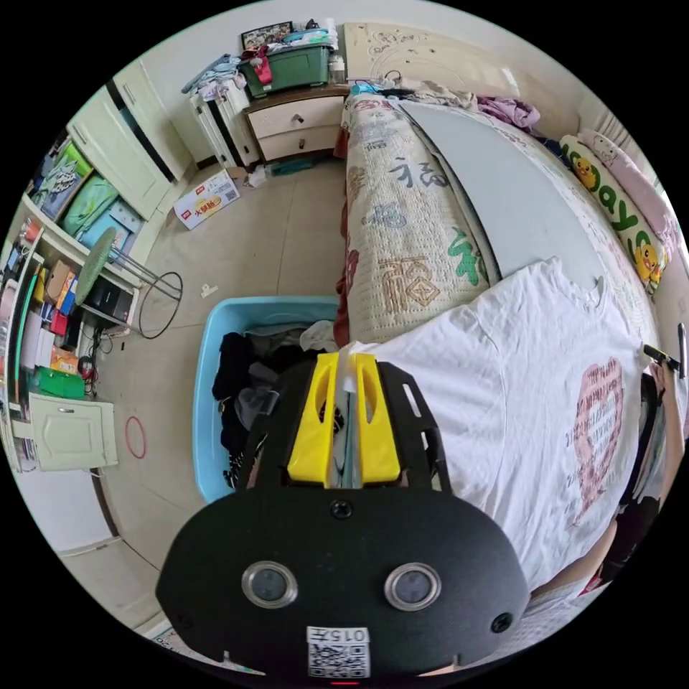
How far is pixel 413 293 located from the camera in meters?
0.264

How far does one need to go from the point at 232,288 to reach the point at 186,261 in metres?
0.508

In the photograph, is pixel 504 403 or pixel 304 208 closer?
pixel 504 403

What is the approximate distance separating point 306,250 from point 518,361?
94.2 centimetres

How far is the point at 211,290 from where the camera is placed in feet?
2.884

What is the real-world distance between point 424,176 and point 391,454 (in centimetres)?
51.7

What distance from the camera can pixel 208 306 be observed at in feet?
2.813

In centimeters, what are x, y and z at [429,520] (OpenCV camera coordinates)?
(2.3, 4.7, 4.2)

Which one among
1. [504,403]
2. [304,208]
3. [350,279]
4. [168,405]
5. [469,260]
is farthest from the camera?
[304,208]

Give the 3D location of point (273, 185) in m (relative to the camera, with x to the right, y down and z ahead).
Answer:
(-0.491, -1.120, 1.041)

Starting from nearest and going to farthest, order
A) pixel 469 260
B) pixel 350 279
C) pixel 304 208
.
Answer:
pixel 469 260
pixel 350 279
pixel 304 208

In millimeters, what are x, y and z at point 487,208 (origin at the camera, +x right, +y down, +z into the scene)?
(268, -270, 268)

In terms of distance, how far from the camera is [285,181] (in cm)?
104.2

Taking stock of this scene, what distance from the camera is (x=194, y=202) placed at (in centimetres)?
85.0

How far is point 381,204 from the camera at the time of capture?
0.320 metres

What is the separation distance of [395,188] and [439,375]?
1.221 feet

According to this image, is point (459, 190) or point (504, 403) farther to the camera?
point (459, 190)

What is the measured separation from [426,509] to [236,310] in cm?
62.4

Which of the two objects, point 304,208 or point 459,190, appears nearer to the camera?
point 459,190

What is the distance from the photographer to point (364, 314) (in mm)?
289

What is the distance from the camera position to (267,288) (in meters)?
0.859

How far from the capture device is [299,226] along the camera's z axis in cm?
93.5

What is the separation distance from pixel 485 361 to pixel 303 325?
499mm
